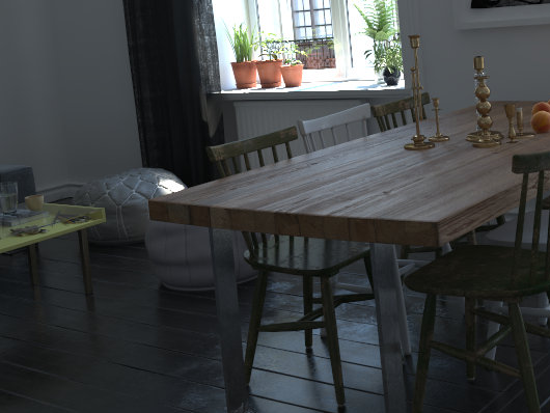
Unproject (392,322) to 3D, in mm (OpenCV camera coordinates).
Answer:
(319, 309, 2504)

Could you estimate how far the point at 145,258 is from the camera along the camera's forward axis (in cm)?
506

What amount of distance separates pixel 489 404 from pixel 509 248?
0.47 metres

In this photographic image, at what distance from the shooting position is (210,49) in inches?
224

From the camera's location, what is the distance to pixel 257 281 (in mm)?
3140

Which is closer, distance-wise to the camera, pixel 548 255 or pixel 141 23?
pixel 548 255

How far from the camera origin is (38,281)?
4811 mm

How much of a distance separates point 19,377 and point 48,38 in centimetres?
389

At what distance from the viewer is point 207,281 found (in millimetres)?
4335

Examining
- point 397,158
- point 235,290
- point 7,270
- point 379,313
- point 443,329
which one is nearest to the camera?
point 379,313

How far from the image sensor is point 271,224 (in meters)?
2.51

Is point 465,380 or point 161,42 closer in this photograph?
point 465,380

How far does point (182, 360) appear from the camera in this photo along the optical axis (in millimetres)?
3532

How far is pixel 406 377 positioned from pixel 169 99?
132 inches

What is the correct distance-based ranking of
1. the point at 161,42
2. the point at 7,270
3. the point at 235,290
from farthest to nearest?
the point at 161,42 → the point at 7,270 → the point at 235,290

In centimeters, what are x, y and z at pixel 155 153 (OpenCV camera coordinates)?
(-79, -36, 620)

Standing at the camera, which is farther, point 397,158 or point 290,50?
point 290,50

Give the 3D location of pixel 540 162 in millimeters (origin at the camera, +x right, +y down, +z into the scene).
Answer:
(694, -112, 2352)

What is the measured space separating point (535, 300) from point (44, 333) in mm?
2042

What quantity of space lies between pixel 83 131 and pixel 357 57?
2.29m

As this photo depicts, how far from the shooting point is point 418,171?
9.29 feet

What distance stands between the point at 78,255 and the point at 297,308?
1789 millimetres

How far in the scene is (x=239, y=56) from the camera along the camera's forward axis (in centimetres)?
599
